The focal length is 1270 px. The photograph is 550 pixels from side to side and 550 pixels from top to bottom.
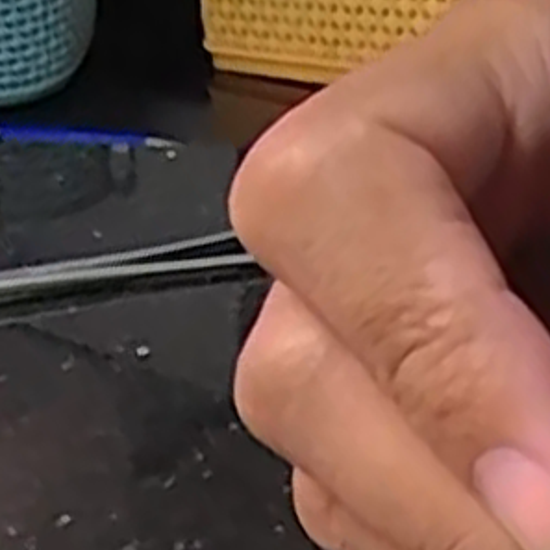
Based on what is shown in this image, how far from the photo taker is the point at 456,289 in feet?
0.393

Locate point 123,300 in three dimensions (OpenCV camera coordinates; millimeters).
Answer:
(-34, 6, 280)

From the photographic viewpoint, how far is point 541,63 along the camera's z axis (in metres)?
0.144

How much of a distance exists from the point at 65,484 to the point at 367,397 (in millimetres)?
101

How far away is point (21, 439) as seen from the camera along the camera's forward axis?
0.230m

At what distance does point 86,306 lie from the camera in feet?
0.919

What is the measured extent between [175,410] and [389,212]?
123mm

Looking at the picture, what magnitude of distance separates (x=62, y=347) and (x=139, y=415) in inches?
1.40

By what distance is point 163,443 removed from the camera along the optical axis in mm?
229

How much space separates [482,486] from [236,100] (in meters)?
0.391

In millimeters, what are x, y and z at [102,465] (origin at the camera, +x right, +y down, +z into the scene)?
(-31, 34, 223)

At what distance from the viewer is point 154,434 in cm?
23.2

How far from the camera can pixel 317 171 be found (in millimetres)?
124

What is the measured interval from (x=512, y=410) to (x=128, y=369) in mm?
144

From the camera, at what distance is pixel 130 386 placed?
24.6 cm

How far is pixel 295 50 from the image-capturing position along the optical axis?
0.474 m

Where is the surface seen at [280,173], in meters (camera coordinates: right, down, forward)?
(0.000, -0.010, 0.126)
